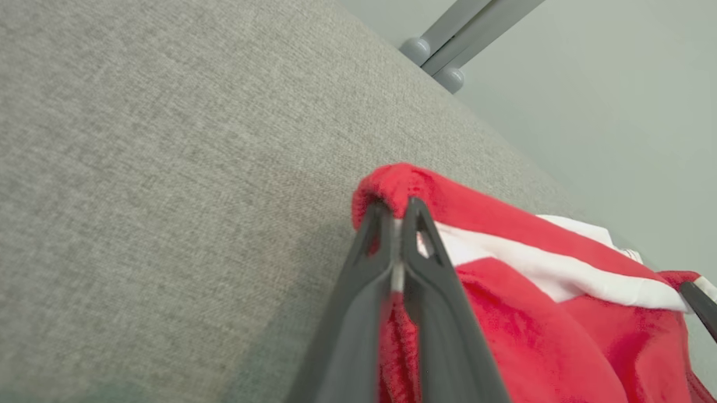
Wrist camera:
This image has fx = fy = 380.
Question: Estimate depth: the spot at pixel 305,86. Reply in plain English.
Answer: Roughly 16.1 centimeters from the viewpoint.

Question: Not the pixel distance, the real one: how far is the spot at pixel 229,156 from the spot at pixel 72,45? Reply in plain English.
Answer: Best guess: 5.4 centimeters.

Question: Find out if the spot at pixel 326,44 is farther than 13 centimeters from the camera
Answer: yes

Question: For this image, determine the depth of the spot at pixel 40,133. Reply in plain English.
Answer: I'd say 10.0 centimeters.

Question: How far is it from the spot at pixel 213,117 over to the spot at pixel 40,133? Reply in plain English.
Answer: Best guess: 4.6 centimeters.

Question: Pick the nearer of the spot at pixel 611,389 and the spot at pixel 213,117. Reply in plain English.
Answer: The spot at pixel 213,117 is closer to the camera.

Question: Say how far the spot at pixel 611,389 is from the spot at pixel 326,44. Reply in plain English.
Answer: Around 19.9 centimeters.

Question: Estimate depth: the spot at pixel 72,45. Reply in plain English.
Answer: The spot at pixel 72,45 sits about 11.3 centimeters away.

